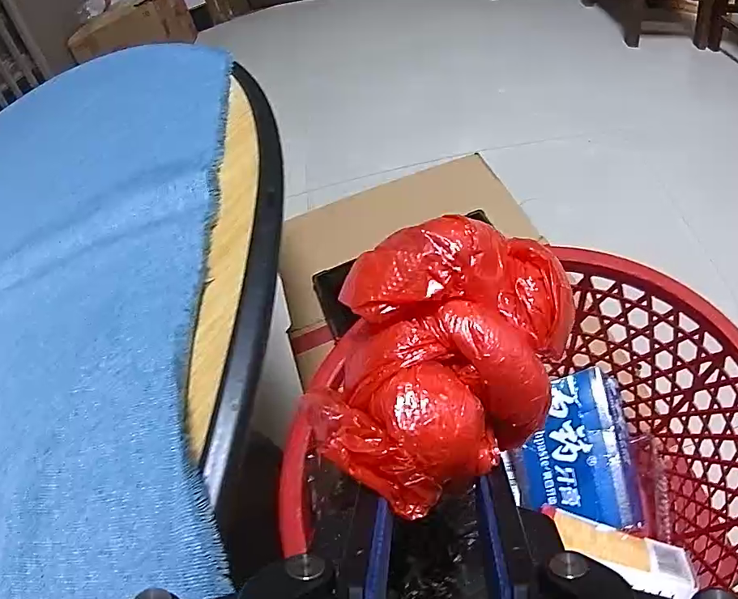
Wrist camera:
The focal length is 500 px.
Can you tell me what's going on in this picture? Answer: A gripper holds a crumpled, shiny bag over a red plastic basket with a few packages in it, next to a round-edged table partly covered by a blue cloth.
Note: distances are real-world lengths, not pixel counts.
How much distance lies between pixel (x=672, y=547) and pixel (x=509, y=595), point to point? Answer: 193 mm.
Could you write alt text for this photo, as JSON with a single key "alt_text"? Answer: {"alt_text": "A crumpled red plastic bag held by a gripper above a red lattice basket, beside a table with a blue cloth"}
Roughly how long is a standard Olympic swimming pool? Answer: 50 metres
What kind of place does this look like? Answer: It looks like an indoor room with a pale, smooth floor.
